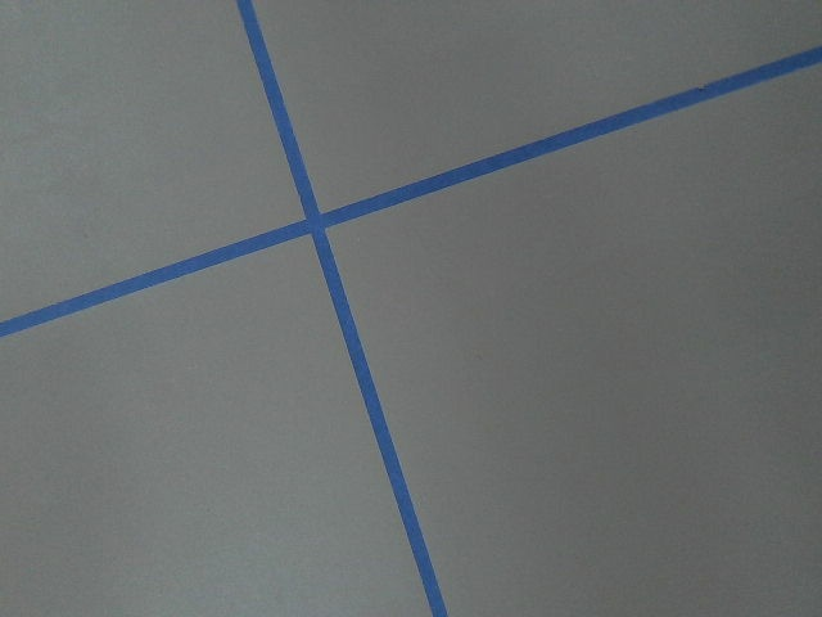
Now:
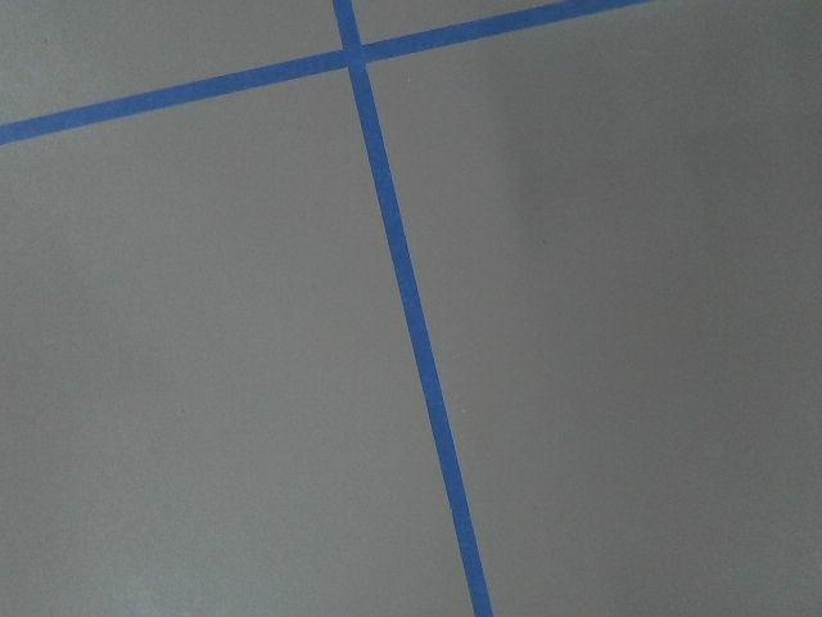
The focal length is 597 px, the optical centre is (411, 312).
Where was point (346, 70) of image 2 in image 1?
[309, 235]
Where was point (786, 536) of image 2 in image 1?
[713, 591]
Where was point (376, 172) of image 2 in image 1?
[340, 313]
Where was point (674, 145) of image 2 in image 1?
[583, 269]
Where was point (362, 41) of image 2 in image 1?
[321, 211]
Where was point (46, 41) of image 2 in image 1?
[86, 235]
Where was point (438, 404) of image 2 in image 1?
[405, 493]
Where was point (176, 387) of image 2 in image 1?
[202, 491]
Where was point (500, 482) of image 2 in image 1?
[460, 554]
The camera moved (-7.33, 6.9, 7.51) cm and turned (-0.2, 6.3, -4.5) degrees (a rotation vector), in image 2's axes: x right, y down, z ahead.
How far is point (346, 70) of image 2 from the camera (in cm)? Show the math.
In image 1: (309, 235)
Lens distortion: small
With the camera's turn undone = (309, 235) rotated by (0.2, -6.3, 4.5) degrees = (247, 220)
Disparity in y = 220 − 70 = 150 px
Pixels from centre = 220 − 312 = -92 px
Depth = (focal length × move down − pixels from centre × move ahead) ÷ disparity = (597 × 6.9 − (-92) × 7.51) ÷ 150 = (4119.3 − (-690.92)) ÷ 150 = 4810.22 ÷ 150 = 32.1 cm
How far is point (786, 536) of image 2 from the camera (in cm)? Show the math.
In image 1: (713, 591)
Lens distortion: small
With the camera's turn undone = (713, 591) rotated by (0.2, -6.3, 4.5) degrees = (613, 595)
Disparity in x = 613 − 786 = -173 px
Pixels from centre = 613 − 411 = 202 px
Depth = (focal length × move right − pixels from centre × move ahead) ÷ disparity = (597 × (-7.33) − 202 × 7.51) ÷ (-173) = (-4376.01 − 1517.02) ÷ (-173) = -5893.03 ÷ (-173) = 34.1 cm
